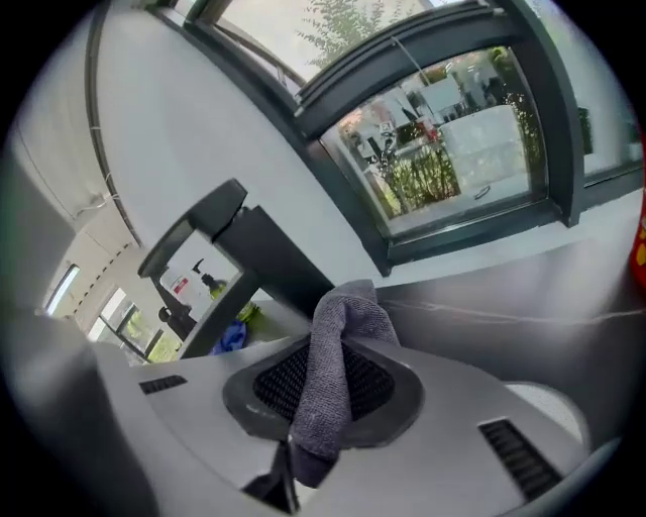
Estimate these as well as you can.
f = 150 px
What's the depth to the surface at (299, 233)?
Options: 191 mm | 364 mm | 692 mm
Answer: 364 mm
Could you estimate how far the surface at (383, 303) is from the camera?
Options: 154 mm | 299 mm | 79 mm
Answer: 154 mm
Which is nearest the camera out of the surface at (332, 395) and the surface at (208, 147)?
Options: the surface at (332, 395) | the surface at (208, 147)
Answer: the surface at (332, 395)
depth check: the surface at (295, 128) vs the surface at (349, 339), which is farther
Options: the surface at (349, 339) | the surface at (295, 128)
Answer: the surface at (295, 128)
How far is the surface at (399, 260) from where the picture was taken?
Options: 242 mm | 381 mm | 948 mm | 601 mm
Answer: 601 mm
